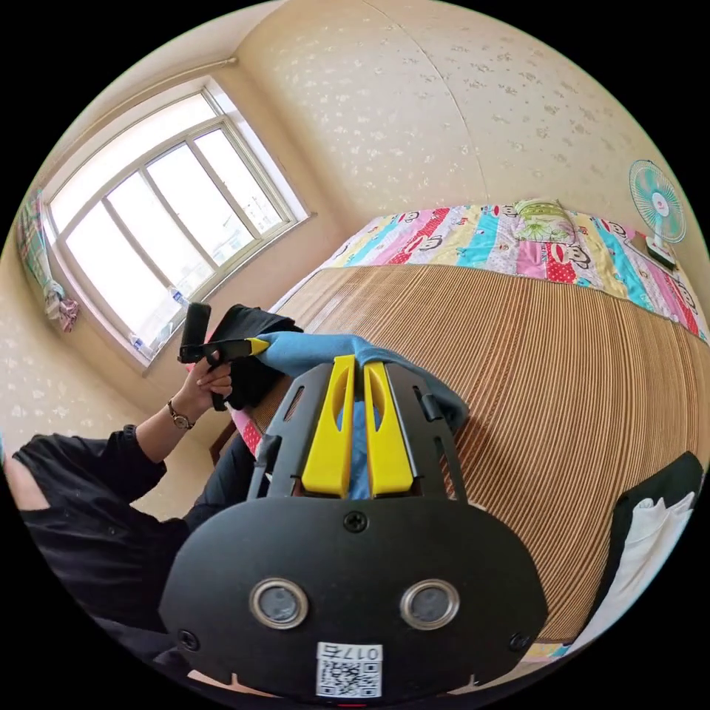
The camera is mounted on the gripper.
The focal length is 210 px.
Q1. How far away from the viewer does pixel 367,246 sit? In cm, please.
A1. 130.7 cm.

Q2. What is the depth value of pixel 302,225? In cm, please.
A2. 178.6 cm.

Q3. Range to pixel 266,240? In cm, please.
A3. 171.4 cm.

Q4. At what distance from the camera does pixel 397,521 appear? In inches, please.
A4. 1.7 in.

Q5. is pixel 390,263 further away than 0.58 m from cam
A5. Yep.

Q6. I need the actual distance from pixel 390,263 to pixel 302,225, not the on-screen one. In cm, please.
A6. 138.8 cm.

